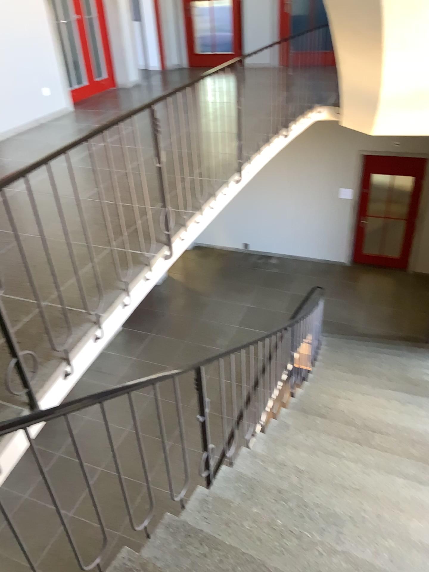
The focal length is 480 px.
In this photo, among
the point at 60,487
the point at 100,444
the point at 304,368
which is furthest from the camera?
the point at 304,368

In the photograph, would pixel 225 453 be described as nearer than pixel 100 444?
No

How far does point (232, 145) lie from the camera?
13.2 feet

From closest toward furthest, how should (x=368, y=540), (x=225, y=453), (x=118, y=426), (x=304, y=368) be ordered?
(x=118, y=426) < (x=368, y=540) < (x=225, y=453) < (x=304, y=368)

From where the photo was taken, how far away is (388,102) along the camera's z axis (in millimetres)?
4207

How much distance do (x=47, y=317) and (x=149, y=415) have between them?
0.80m

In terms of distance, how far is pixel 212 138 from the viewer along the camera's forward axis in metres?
3.87

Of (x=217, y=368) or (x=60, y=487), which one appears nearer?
(x=60, y=487)

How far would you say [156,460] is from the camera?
6.92ft

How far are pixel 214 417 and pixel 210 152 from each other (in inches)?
83.8

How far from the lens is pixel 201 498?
2594 mm

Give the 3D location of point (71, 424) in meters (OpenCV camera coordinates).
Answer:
(-0.51, 0.52, 1.72)

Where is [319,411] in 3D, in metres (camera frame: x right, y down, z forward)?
(0.94, 1.16, 4.20)

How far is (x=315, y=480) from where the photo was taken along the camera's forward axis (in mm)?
2967

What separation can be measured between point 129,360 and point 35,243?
975 mm

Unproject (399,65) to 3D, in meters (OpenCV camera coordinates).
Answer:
(1.38, -1.59, 3.53)

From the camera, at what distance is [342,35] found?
3.31 metres

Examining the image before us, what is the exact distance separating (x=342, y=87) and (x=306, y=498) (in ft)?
10.7

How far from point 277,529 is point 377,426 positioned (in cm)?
195

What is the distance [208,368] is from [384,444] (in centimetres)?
194

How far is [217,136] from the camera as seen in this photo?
3.91 metres

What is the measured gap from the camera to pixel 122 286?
9.34ft

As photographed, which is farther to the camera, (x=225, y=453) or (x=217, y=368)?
(x=225, y=453)
